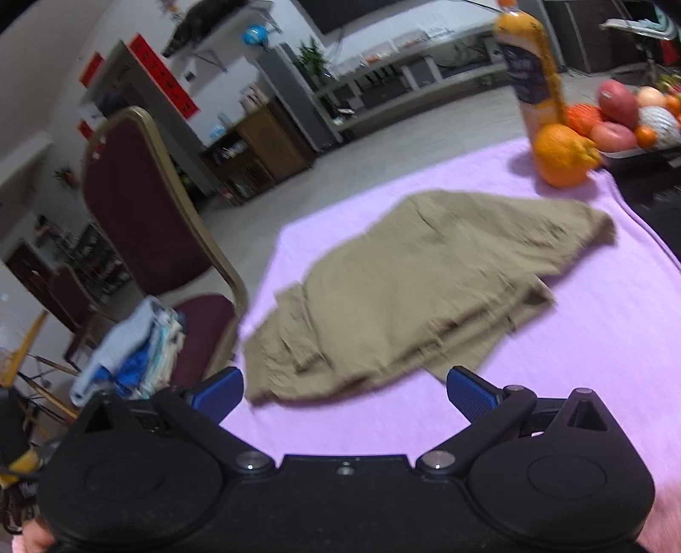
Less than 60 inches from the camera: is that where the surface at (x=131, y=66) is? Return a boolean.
False
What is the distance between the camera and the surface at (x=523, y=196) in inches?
16.0 inches.
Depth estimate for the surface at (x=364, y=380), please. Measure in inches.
13.0 inches.
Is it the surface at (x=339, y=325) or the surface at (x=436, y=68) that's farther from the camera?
The surface at (x=436, y=68).
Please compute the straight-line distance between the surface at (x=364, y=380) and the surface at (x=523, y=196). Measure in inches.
14.0 inches.
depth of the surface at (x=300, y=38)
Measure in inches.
70.5 inches.
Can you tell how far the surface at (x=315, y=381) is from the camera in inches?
14.0 inches.
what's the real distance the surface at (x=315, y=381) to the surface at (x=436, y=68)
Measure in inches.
85.9 inches.
